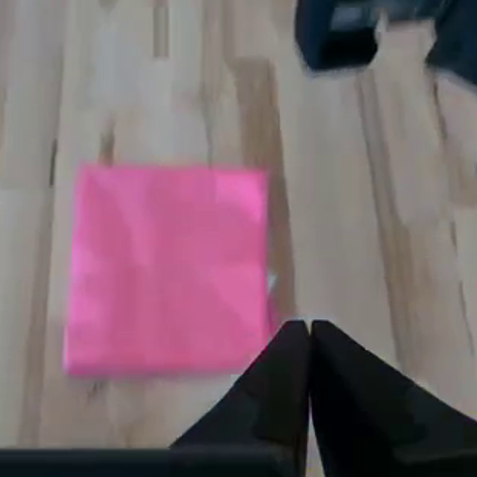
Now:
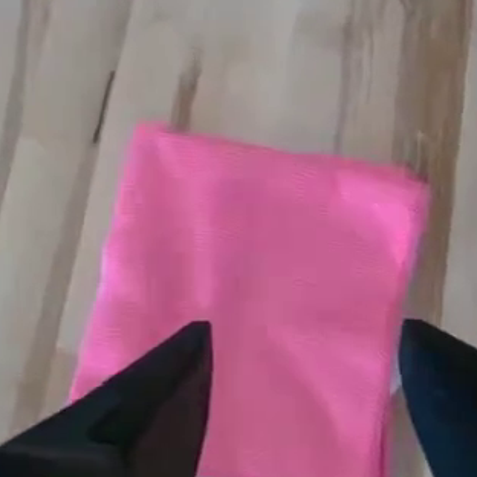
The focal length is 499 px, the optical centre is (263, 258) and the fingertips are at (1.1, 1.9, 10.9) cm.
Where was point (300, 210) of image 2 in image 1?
[195, 201]
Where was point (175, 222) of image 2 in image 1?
[117, 222]
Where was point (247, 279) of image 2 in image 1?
[170, 246]
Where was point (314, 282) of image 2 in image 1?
[211, 239]
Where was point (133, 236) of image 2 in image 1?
[91, 234]
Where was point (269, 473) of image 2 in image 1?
[208, 354]
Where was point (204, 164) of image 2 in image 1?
[128, 185]
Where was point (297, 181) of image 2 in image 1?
[189, 186]
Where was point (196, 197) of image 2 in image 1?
[128, 205]
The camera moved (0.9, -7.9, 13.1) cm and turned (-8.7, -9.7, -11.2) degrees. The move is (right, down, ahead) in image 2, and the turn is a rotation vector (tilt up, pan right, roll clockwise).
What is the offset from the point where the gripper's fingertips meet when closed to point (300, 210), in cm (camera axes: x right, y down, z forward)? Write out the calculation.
Same point in image 1: (195, 201)
Lens distortion: small
Corrected for the turn = (195, 201) rotated by (8.7, 9.7, 11.2) degrees = (299, 119)
Shift in y = 119 − 210 = -91 px
Pixels from centre = 119 − 258 = -139 px
Depth = (focal length × move down − pixels from centre × move ahead) ÷ shift = (499 × (-7.9) − (-139) × 13.1) ÷ (-91) = (-3942.1 − (-1820.9)) ÷ (-91) = -2121.2 ÷ (-91) = 23.3 cm
Right of the camera = (x − centre x) × depth ÷ focal length = (300 − 263) × 23.3 ÷ 499 = 1.7 cm
Down from the camera = (y − centre y) × depth ÷ focal length = (210 − 258) × 23.3 ÷ 499 = -2.2 cm
Offset = (right, down, depth) − fingertips = (1.7, -2.2, 23.3) − (1.1, 1.9, 10.9) = (0.6, -4.1, 12.4) cm
Between the fingers? no
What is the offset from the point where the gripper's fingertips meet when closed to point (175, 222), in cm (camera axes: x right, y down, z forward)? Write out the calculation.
Same point in image 1: (117, 222)
Lens distortion: small
Corrected for the turn = (117, 222) rotated by (8.7, 9.7, 11.2) degrees = (219, 128)
Shift in y = 128 − 222 = -94 px
Pixels from centre = 128 − 258 = -130 px
Depth = (focal length × move down − pixels from centre × move ahead) ÷ shift = (499 × (-7.9) − (-130) × 13.1) ÷ (-94) = (-3942.1 − (-1703)) ÷ (-94) = -2239.1 ÷ (-94) = 23.8 cm
Right of the camera = (x − centre x) × depth ÷ focal length = (175 − 263) × 23.8 ÷ 499 = -4.2 cm
Down from the camera = (y − centre y) × depth ÷ focal length = (222 − 258) × 23.8 ÷ 499 = -1.7 cm
Offset = (right, down, depth) − fingertips = (-4.2, -1.7, 23.8) − (1.1, 1.9, 10.9) = (-5.3, -3.6, 12.9) cm
Between the fingers? no
